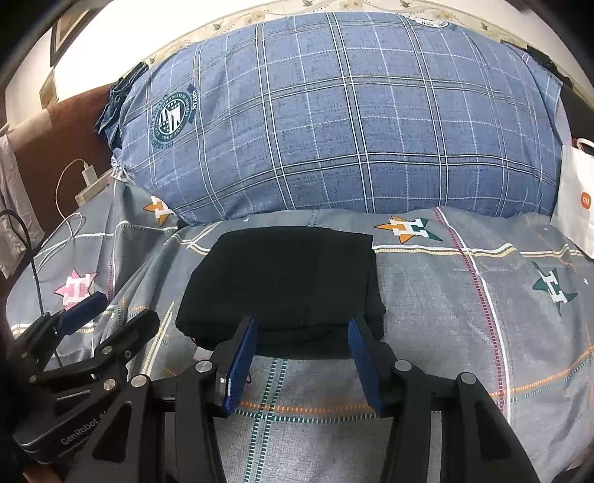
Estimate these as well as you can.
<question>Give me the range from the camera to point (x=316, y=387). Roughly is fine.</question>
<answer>18 cm.</answer>
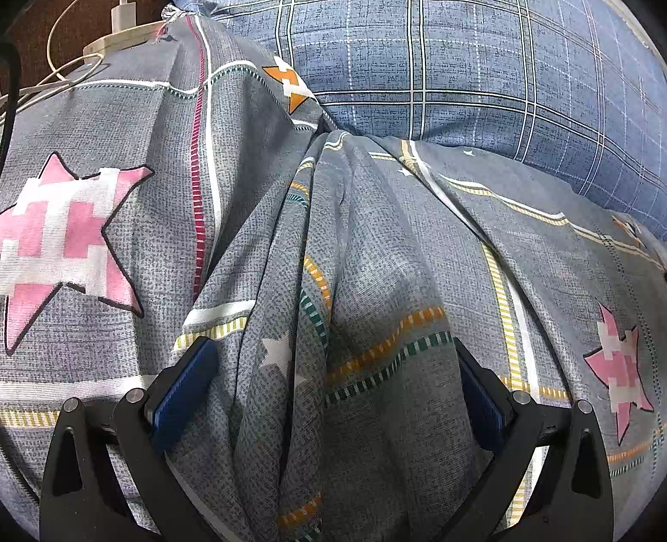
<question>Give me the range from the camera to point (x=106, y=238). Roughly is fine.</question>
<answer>8 cm.</answer>
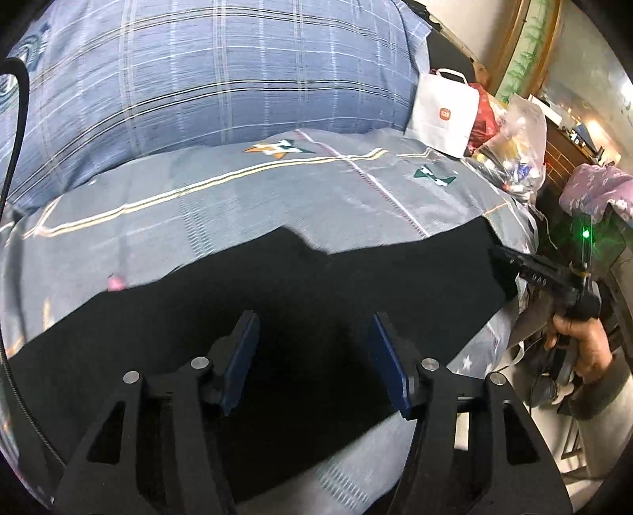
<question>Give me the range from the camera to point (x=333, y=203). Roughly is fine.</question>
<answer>27 cm.</answer>
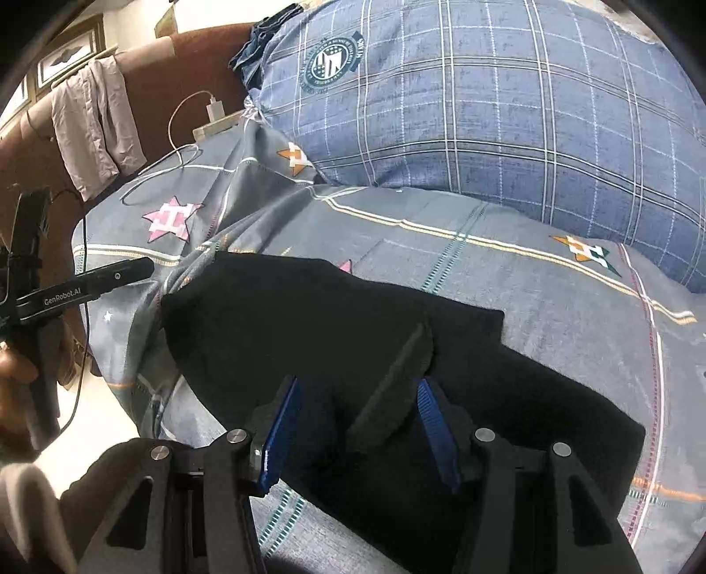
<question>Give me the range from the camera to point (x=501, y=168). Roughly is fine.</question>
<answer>32 cm.</answer>
